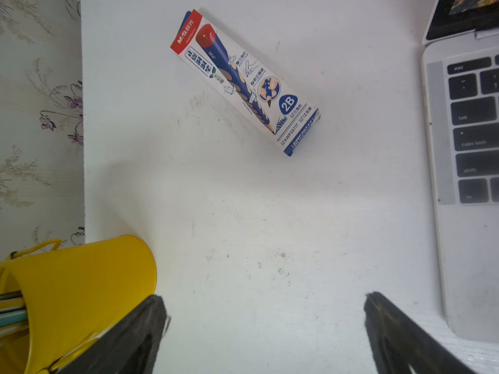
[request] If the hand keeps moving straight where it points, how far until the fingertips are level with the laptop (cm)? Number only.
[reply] 11.5
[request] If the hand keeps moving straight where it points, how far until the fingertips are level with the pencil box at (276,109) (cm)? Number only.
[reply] 14.5
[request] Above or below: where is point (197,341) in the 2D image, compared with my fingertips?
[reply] below
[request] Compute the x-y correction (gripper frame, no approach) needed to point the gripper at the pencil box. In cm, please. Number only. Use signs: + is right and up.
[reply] (1.0, 5.7)
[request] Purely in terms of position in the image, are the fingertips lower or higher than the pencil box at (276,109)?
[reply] lower
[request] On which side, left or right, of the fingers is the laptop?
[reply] right
